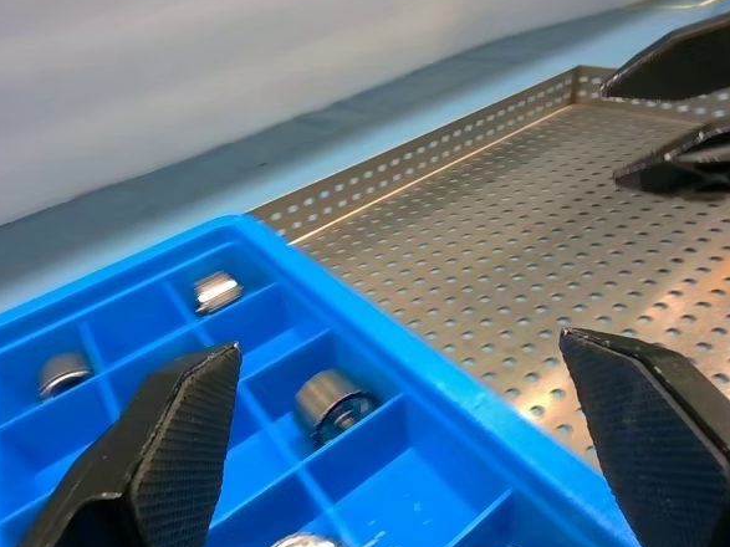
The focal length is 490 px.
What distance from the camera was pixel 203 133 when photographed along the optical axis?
2.115 ft

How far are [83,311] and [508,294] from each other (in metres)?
0.26

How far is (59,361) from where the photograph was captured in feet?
0.86

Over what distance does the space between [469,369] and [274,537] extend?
0.14 m

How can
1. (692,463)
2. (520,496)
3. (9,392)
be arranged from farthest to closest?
(9,392)
(520,496)
(692,463)

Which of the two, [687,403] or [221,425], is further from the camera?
[221,425]

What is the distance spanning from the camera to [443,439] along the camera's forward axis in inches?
7.58

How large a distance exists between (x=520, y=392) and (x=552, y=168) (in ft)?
0.90

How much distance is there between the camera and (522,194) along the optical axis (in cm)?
42.7

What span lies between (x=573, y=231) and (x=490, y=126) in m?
0.20

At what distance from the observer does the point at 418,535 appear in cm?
19.2

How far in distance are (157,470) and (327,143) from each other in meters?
0.56

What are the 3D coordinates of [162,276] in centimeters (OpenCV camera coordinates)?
(-12.4, 0.2, 29.6)

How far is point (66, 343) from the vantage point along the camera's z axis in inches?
10.67

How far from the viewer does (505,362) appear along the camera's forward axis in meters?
0.28

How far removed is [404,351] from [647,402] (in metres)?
0.13

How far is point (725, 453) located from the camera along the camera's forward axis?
0.06m

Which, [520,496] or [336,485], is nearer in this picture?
[520,496]

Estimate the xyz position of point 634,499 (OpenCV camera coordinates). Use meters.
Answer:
(0.044, 0.037, 0.079)

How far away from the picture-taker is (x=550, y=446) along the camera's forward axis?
0.512 feet

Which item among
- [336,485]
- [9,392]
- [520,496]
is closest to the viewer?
[520,496]

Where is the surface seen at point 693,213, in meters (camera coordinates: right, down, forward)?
(0.242, -0.044, 0.364)
